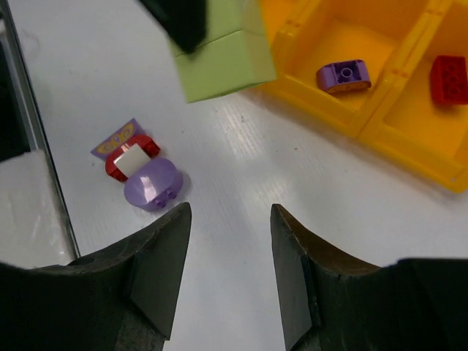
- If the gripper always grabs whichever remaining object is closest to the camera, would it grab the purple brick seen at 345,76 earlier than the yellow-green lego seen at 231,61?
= no
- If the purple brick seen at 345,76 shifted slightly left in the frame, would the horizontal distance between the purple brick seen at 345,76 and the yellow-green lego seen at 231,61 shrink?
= yes
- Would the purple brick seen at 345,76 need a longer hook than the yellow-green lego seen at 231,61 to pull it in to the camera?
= yes
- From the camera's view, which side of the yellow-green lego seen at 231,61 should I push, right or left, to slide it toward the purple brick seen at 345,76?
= left
